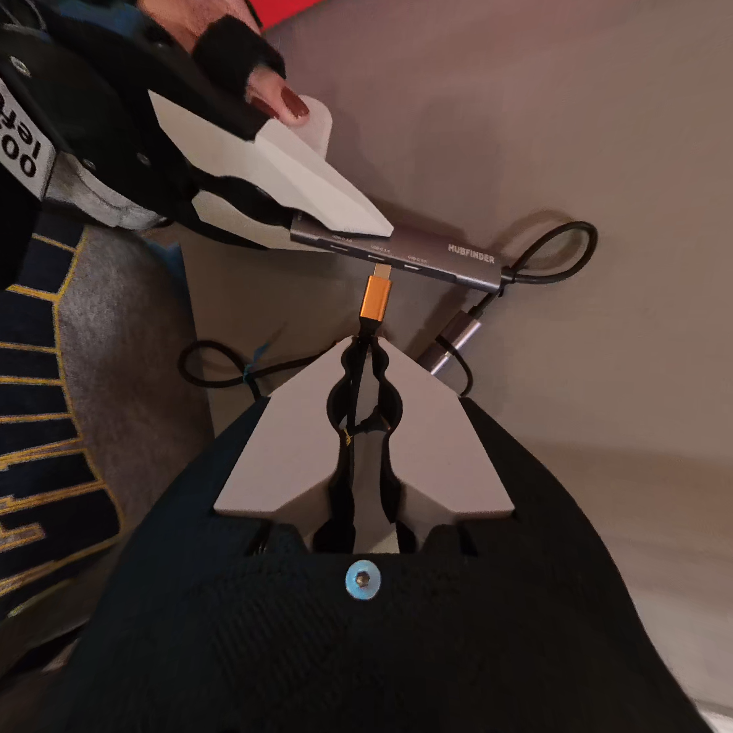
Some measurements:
For the log: distance between the slim grey metal hub @ (400,254) and the pale grey bench @ (555,119)? A rough figure will do. Write numbers in words.
Answer:
twelve centimetres
Along the camera's viewing axis, how much farther is the pale grey bench @ (555,119) than the slim grey metal hub @ (400,254)? A rough figure will do. Write numbers in words.
Answer:
three centimetres
Of pixel (18,530) and pixel (531,506), which sits deeper in the scene?
Answer:
pixel (18,530)
depth check: pixel (582,389) beyond pixel (214,367)?
Answer:
no
Which is nearer to us in this shot, pixel (315,27) or pixel (536,95)?
Answer:
pixel (536,95)
What's the range from the camera to pixel (23,147)? A rough figure will do. Write numbers in words.
Answer:
thirteen centimetres
